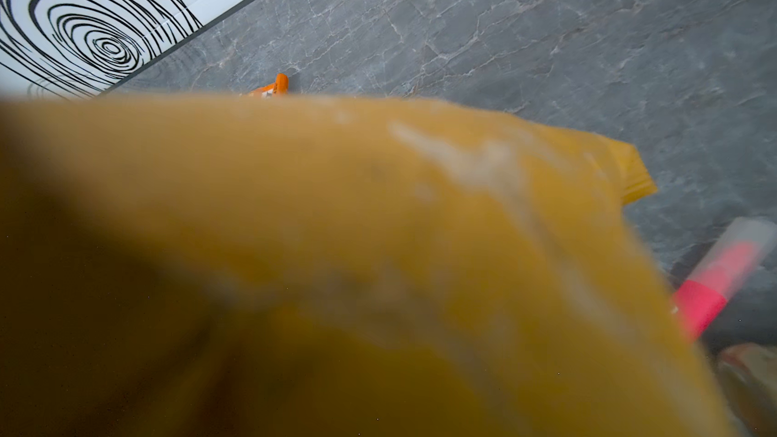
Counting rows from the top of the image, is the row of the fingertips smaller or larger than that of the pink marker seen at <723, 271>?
The row number is larger for the fingertips.

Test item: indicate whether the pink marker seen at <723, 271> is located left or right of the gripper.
With respect to the fingers, the pink marker seen at <723, 271> is located on the right.

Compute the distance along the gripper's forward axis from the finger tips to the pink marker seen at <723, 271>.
Measured along the approach axis, the fingertips are short of the pink marker seen at <723, 271> by 4.9 cm.

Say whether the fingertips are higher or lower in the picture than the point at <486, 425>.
The fingertips are higher in the picture.

